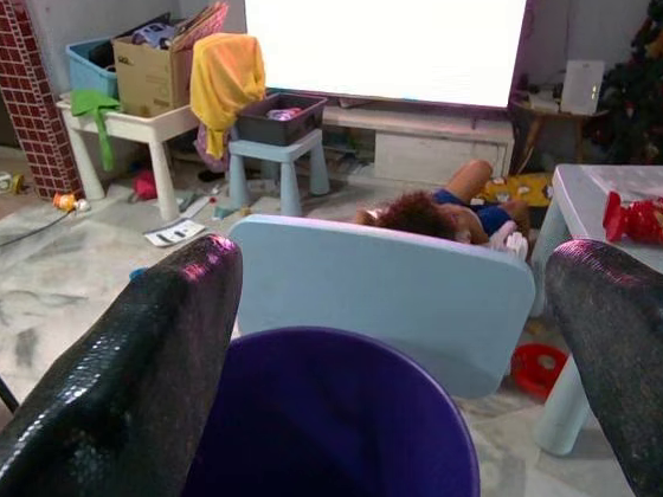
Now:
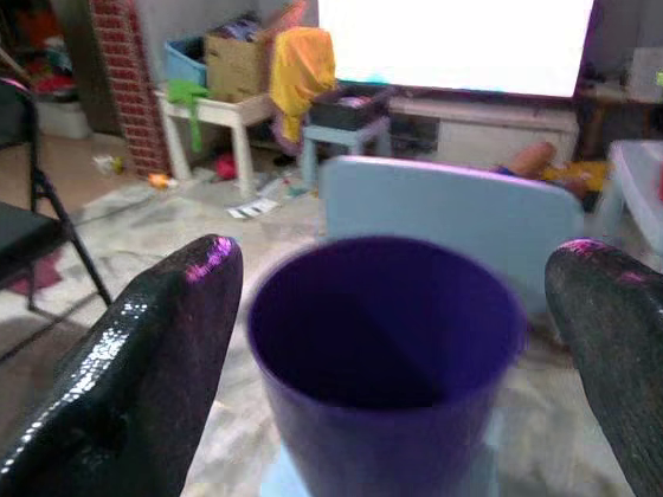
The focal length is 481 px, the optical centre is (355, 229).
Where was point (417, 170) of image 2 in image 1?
[343, 232]
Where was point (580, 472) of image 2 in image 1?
out of view
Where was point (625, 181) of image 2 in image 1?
[567, 209]
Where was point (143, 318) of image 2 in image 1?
on the gripper
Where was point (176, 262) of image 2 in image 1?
on the gripper
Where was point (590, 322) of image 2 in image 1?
on the gripper
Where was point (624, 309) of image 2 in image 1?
on the gripper
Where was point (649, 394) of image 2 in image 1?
on the gripper
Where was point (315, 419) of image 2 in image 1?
out of view
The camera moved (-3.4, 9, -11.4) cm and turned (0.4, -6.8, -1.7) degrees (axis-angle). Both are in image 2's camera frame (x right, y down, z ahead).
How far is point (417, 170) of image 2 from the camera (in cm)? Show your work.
Same point in image 1: (343, 232)
Lens distortion: small
Without the rotation = (343, 232) rotated by (-0.4, 6.8, 1.7) degrees = (400, 236)
Parallax in y = 236 - 170 = 66 px
Pixels from centre = 236 - 229 = 7 px
Depth = (focal length * move down - pixels from centre * move ahead) / parallax = (481 * 9 - 7 * (-11.4)) / 66 = (4329 - (-79.8)) / 66 = 4408.8 / 66 = 66.8 cm
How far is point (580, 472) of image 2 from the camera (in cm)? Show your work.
Same point in image 1: out of view, so can't triangulate
Depth: about 92.7 cm
